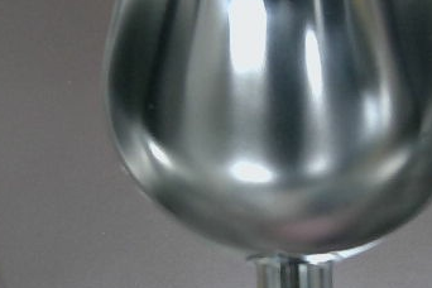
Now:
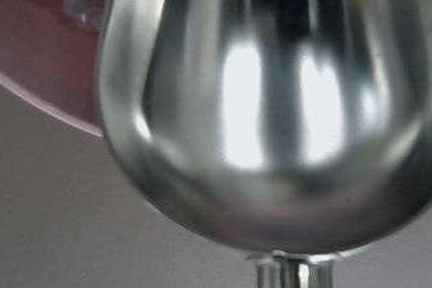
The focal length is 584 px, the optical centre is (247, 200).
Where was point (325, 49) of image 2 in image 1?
moved
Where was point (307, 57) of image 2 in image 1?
moved
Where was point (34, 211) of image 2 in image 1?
[22, 11]
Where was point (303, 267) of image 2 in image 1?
moved
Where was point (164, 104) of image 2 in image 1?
moved
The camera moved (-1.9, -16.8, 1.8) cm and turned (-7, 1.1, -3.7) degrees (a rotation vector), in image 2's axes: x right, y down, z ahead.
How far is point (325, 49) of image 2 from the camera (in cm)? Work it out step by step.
Same point in image 1: it moved, so can't triangulate
Estimated depth ≈ 11.0 cm
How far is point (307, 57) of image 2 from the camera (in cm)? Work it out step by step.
Same point in image 1: it moved, so can't triangulate
Estimated depth ≈ 11.0 cm
